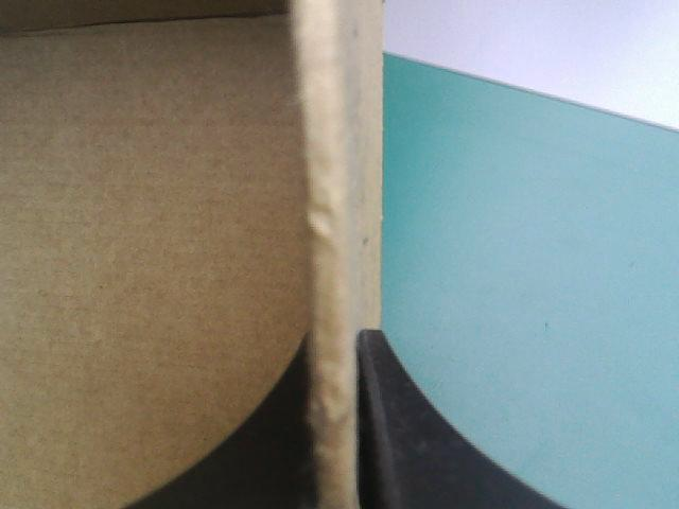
Say which is nearer to the lens: the spot at pixel (604,137) or the spot at pixel (140,312).
The spot at pixel (140,312).

Depth estimate for the spot at pixel (649,167), please.
46.3 cm.

Need the farther of the spot at pixel (242,487) and the spot at pixel (449,148) from the camera.
The spot at pixel (449,148).

Can you tell how far the spot at pixel (254,429) is from the camera?
7.8 cm.

